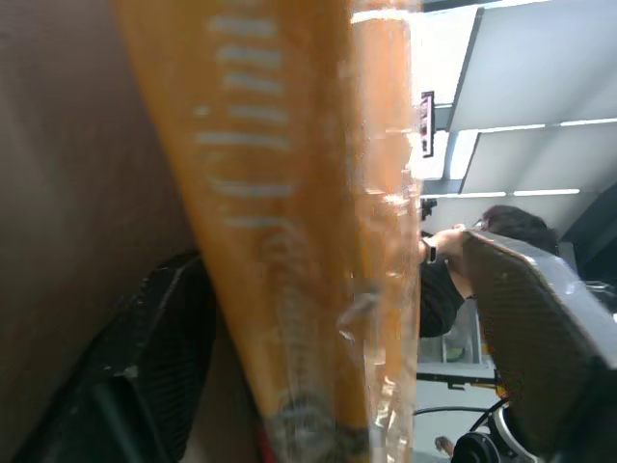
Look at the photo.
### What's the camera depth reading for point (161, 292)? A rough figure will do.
It's 7 cm away.

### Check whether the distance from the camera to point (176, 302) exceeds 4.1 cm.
Yes

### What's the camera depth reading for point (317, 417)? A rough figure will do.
Depth: 8 cm.

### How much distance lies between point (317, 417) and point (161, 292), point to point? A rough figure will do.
My estimate is 4 cm.

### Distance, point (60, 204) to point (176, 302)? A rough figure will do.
Just about 3 cm.

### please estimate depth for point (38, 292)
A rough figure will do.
6 cm.

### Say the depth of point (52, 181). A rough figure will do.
Around 7 cm.

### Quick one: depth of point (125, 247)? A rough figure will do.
Depth: 8 cm.

